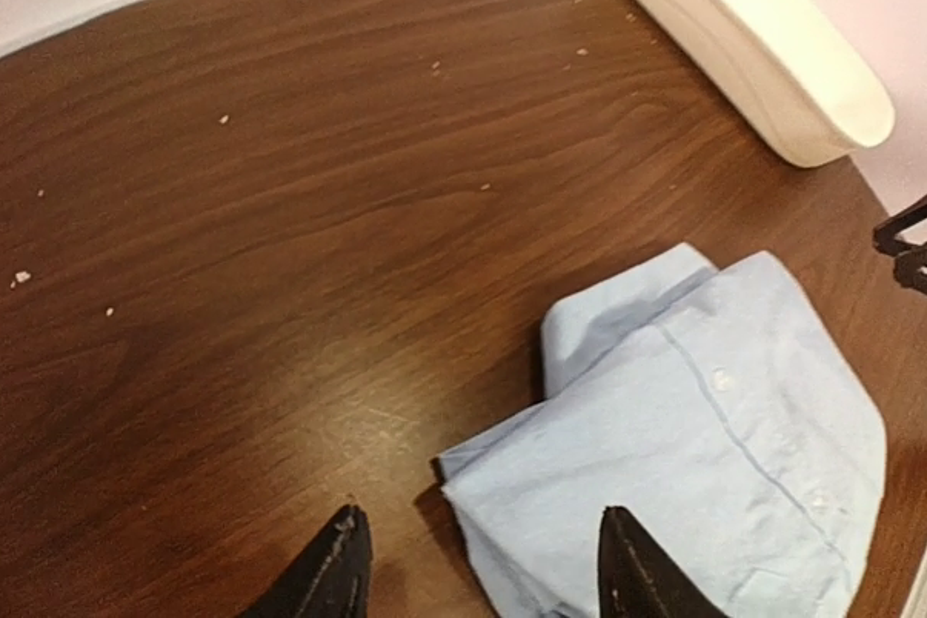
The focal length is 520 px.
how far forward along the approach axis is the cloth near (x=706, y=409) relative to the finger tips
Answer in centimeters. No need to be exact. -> 11 centimeters
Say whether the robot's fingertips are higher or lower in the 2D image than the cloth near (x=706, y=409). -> lower
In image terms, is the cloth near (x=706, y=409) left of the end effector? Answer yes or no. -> no
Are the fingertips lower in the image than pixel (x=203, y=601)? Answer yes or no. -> no
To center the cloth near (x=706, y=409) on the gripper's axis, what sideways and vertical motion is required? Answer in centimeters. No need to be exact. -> right by 10 centimeters; down by 7 centimeters
